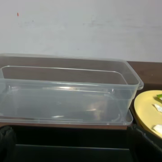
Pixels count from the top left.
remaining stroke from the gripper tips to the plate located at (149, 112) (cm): 20.6
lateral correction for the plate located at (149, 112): right
